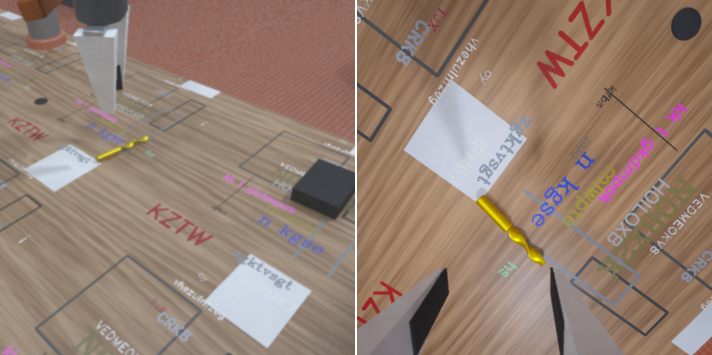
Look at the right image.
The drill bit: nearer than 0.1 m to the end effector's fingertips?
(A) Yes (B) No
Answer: (A)
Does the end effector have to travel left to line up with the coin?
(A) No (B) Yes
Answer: (A)
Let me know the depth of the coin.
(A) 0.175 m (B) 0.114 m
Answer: (A)
